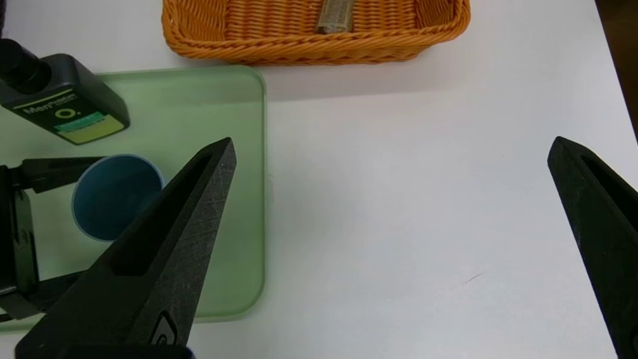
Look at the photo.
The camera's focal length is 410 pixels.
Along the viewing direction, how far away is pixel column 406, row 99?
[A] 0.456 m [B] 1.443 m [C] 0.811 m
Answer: [A]
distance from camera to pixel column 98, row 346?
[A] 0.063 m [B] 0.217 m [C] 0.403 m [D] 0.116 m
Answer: [A]
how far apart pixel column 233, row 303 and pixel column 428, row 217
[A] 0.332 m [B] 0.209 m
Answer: [B]
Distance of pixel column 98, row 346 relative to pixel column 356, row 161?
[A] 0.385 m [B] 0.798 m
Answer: [A]
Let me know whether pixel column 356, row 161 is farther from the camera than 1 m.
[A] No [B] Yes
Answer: [A]
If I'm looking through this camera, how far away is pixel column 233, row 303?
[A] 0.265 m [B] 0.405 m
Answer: [B]
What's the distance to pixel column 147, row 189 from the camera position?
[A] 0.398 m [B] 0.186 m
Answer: [A]
